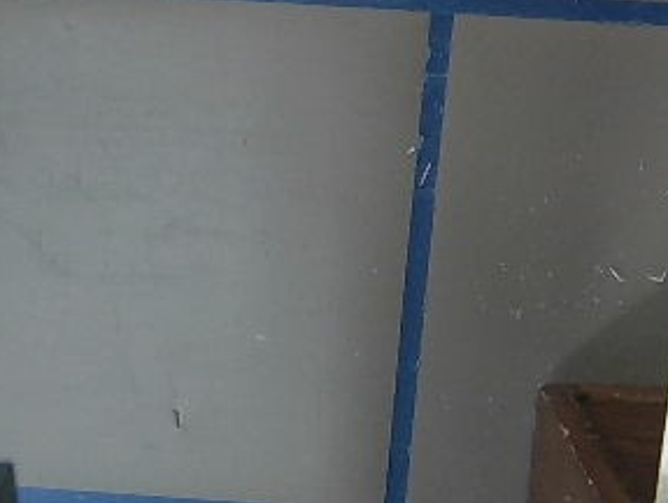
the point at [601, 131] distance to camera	465mm
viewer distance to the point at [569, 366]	491mm
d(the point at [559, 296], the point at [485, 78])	102mm
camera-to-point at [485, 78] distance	458mm
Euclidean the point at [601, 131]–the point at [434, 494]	179mm
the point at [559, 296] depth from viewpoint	482mm
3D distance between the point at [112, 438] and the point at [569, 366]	207mm
